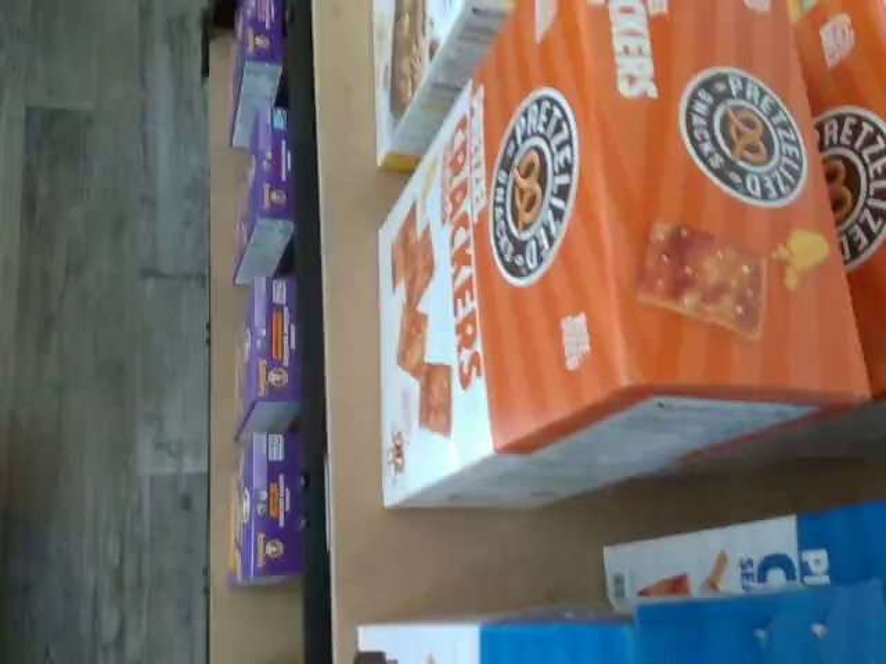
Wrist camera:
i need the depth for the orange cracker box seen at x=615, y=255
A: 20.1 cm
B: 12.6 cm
A
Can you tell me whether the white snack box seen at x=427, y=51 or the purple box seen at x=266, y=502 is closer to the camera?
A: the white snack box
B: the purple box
A
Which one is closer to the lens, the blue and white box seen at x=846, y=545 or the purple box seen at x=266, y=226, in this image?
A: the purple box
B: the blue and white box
B
